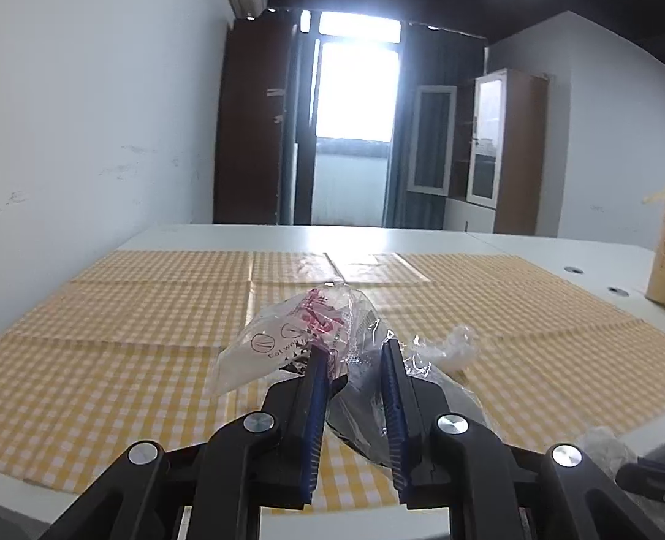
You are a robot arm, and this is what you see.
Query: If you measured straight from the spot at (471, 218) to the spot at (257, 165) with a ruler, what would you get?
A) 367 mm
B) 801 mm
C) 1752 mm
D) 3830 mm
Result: C) 1752 mm
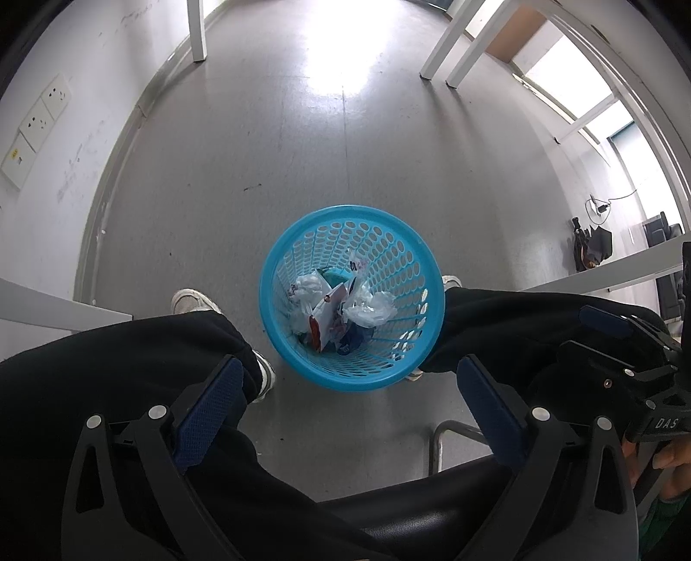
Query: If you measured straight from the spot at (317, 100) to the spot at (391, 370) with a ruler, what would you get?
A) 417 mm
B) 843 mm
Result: B) 843 mm
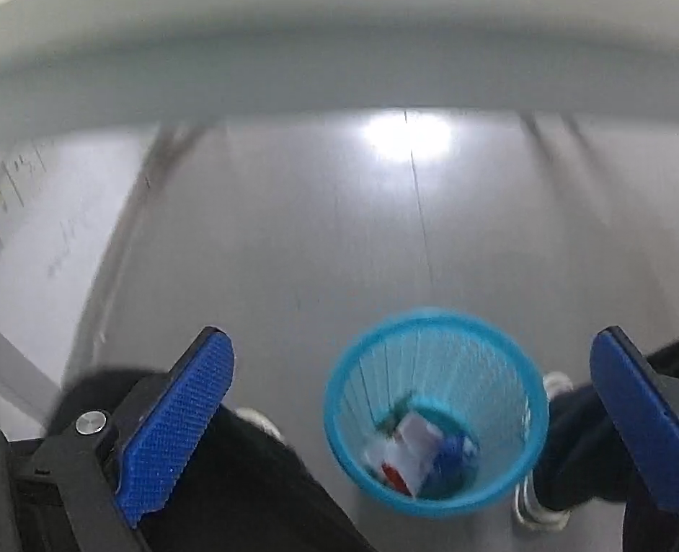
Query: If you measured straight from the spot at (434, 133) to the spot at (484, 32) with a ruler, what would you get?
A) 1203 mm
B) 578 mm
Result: A) 1203 mm
